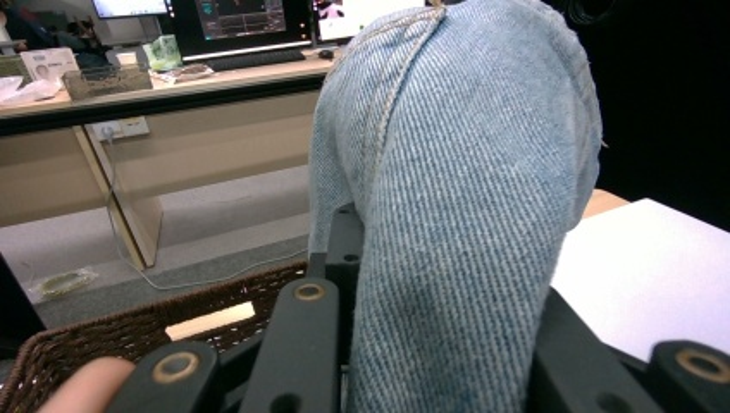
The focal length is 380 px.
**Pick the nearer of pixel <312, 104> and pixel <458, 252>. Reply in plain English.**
Pixel <458, 252> is closer.

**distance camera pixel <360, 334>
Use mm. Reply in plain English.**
The camera is 68 mm from pixel <360, 334>.

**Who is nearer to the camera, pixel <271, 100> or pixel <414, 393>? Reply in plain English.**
It's pixel <414, 393>.

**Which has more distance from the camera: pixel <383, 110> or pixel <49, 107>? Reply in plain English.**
Pixel <49, 107> is further.

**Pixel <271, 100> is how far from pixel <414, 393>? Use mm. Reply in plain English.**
roughly 1695 mm

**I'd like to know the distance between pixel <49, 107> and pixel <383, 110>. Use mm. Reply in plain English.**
Straight line: 1240 mm.

